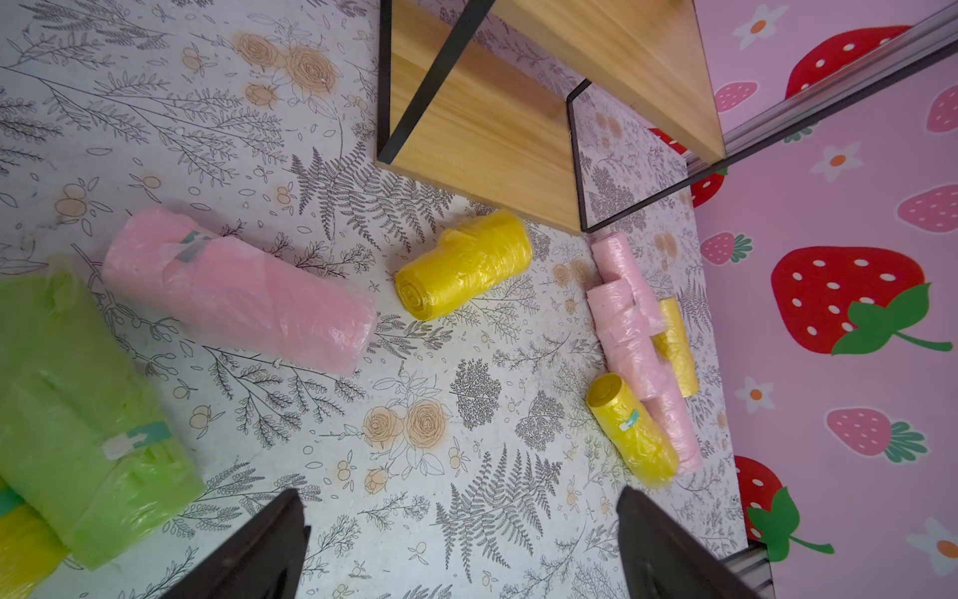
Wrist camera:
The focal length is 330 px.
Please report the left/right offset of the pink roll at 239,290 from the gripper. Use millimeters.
134 millimeters left
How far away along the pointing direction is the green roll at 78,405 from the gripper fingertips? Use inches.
2.4 inches
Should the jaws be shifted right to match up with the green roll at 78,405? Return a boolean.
False
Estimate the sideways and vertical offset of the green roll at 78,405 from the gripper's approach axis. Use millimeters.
185 millimeters left, 21 millimeters down
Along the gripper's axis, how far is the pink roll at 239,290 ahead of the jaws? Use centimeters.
11.9 centimeters
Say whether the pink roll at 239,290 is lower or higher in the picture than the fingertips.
Higher
